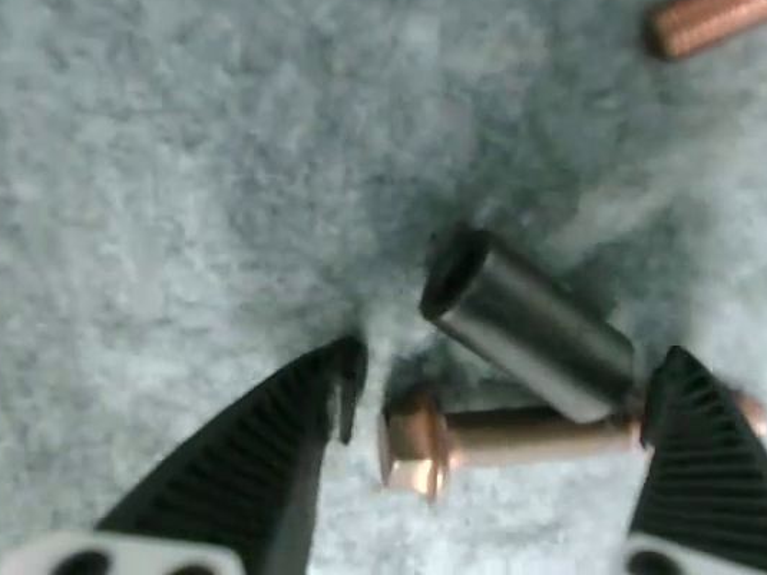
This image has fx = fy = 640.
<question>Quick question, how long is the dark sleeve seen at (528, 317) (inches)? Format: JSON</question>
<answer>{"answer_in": 1.5}</answer>
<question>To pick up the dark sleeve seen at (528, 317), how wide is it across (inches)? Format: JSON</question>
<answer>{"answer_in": 0.6}</answer>
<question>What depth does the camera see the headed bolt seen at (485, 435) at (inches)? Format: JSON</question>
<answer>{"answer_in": 4.3}</answer>
